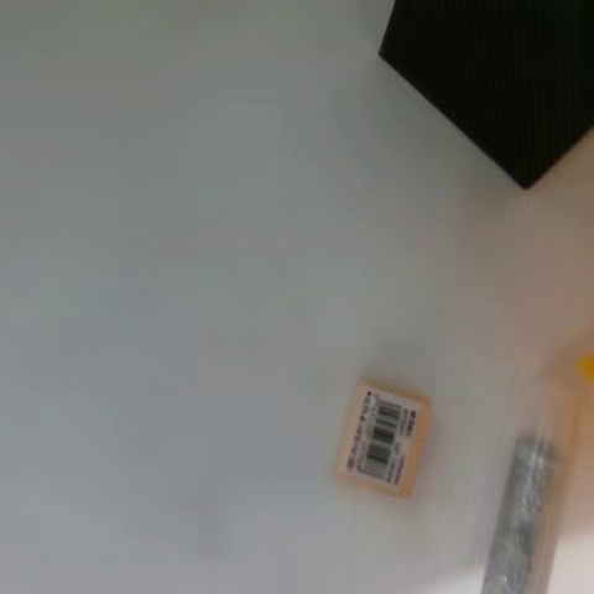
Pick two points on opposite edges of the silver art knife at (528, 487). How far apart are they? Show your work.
Real size ~ 1.7 cm
Endpoints: (507, 483), (563, 495)
Size in pixels = sqrt((563 - 507)**2 + (495 - 483)**2) = 57 px
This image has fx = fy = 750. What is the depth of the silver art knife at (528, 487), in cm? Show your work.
Depth = focal length * real size / size in pixels = 750 * 1.7 / 57 = 22.4 cm
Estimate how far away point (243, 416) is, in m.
0.242
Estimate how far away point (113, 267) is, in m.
0.256
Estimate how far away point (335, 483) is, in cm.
23.6
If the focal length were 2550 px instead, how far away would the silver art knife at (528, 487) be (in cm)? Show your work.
Depth = focal length * real size / size in pixels = 2550 * 1.7 / 57 = 76.1 cm
